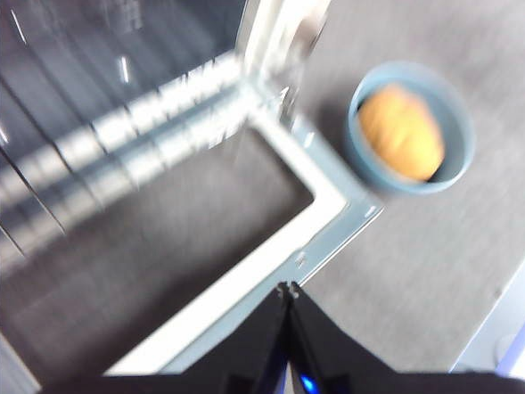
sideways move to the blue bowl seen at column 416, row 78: right by 4.9 inches
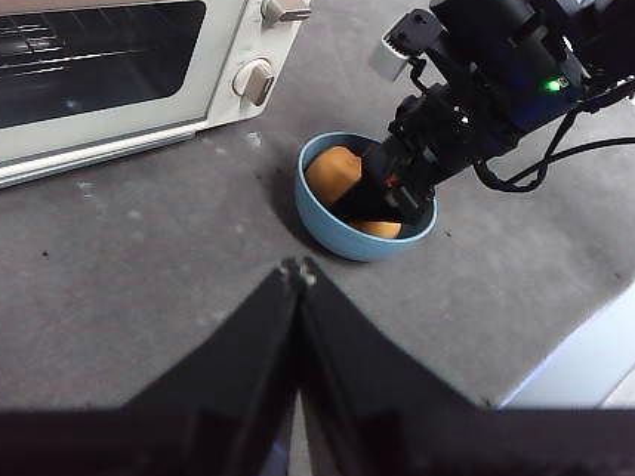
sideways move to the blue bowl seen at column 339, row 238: right by 1.3 inches
